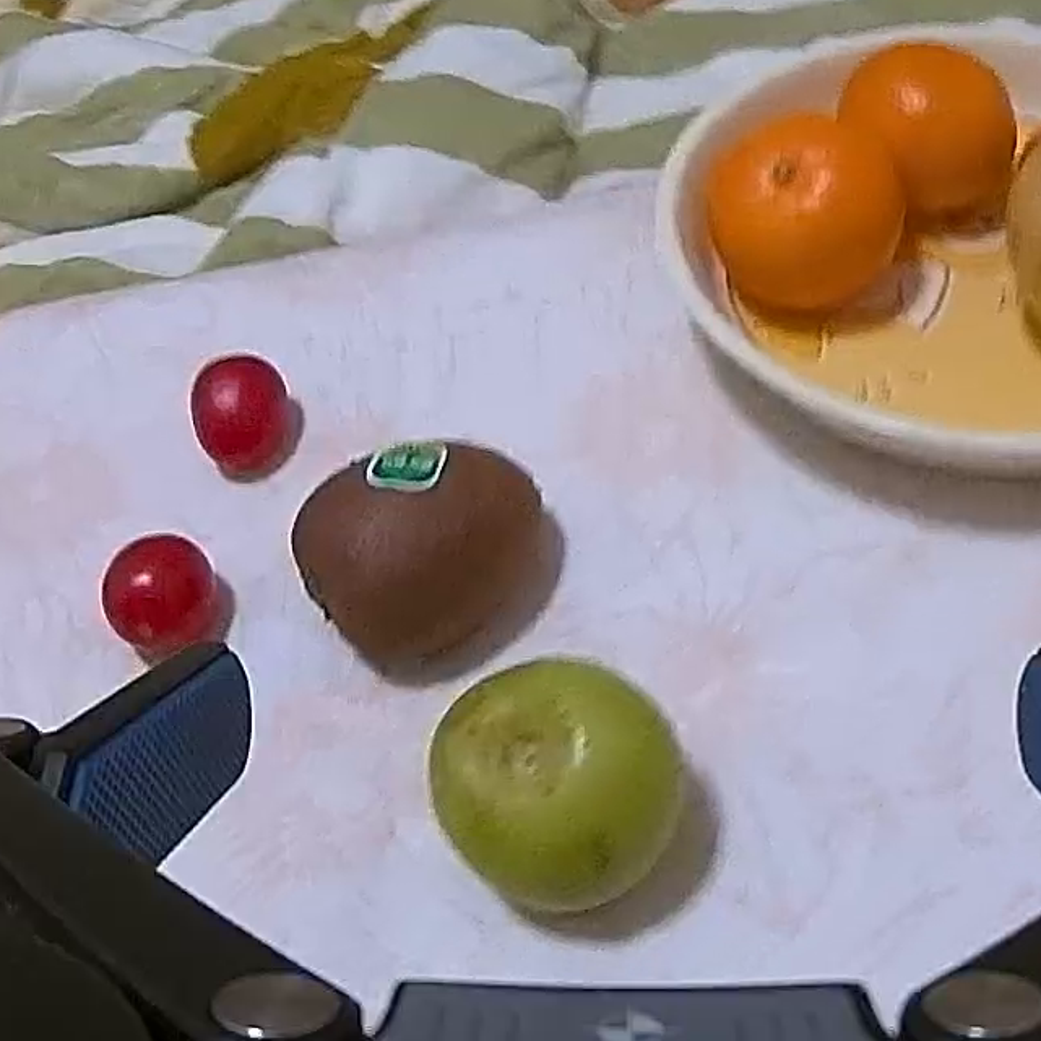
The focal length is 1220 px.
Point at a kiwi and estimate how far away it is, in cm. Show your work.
Pixel: (423, 552)
Edge pixels: (324, 613), (537, 489)
Size in pixels = sqrt((537 - 324)^2 + (613 - 489)^2) = 246 px
Real size: about 6.1 cm
Depth = focal length * real size / size in pixels = 1220 * 6.1 / 246 = 30.3 cm
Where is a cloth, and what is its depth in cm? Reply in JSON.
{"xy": [855, 601], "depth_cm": 29.5}
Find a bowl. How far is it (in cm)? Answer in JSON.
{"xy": [999, 452], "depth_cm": 28.1}
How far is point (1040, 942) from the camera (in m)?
0.063
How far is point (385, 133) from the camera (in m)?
0.714
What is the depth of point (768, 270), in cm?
34.2
